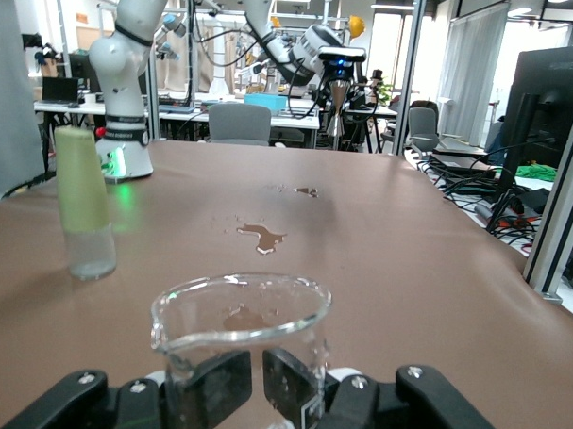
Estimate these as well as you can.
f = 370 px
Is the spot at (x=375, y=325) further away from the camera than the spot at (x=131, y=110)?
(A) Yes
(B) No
(B) No

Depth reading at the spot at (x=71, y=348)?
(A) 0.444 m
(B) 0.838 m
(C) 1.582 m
(A) 0.444 m

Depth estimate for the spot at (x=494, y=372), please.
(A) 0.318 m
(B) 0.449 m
(B) 0.449 m

